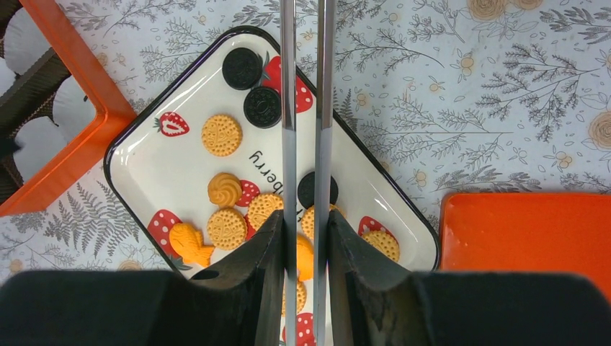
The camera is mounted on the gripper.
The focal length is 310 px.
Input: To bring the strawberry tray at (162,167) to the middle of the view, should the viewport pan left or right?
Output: Left.
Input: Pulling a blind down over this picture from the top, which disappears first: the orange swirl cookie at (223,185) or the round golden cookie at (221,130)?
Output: The round golden cookie.
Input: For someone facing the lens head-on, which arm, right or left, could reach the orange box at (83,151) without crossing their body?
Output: Right.
